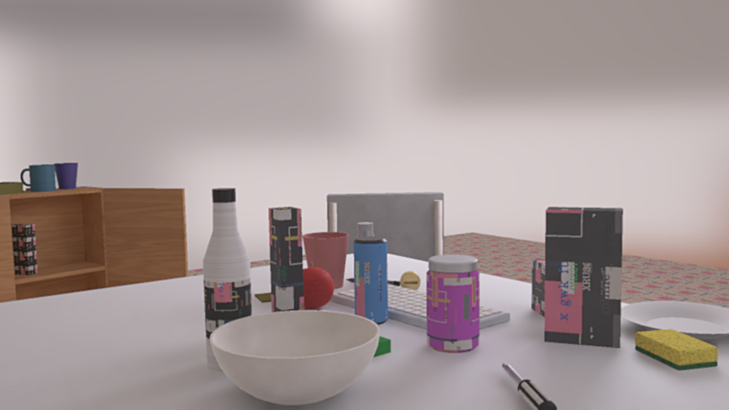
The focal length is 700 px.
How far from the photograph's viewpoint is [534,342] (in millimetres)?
988

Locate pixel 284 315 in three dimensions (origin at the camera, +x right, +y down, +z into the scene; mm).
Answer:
(-103, 142, 898)

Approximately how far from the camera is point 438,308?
940 millimetres

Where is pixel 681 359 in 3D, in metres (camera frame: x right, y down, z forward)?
(0.390, 0.191, 0.859)

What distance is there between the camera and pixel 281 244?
1.064 m

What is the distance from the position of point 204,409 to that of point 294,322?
175mm

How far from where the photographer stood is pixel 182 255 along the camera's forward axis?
2501mm

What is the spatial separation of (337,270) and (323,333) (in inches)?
17.75

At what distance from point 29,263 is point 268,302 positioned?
5.072 ft

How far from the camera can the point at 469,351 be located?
0.951 metres

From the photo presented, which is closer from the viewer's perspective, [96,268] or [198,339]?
[198,339]

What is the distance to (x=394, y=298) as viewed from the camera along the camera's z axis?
47.04 inches

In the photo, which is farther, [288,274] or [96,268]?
[96,268]

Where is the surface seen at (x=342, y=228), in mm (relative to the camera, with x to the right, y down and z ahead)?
(-80, 86, 2505)

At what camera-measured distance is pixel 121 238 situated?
256.5 cm

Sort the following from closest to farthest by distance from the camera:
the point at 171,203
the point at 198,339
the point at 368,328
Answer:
the point at 368,328
the point at 198,339
the point at 171,203

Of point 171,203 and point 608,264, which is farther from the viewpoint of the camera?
point 171,203

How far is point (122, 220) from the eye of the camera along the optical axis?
255.6 centimetres

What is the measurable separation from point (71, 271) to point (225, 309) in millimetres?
1843

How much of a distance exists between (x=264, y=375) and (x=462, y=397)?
0.227 meters

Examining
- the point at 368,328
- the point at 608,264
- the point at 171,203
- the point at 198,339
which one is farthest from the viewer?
the point at 171,203

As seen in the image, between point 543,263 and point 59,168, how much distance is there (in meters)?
1.979

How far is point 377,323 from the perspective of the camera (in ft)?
3.566
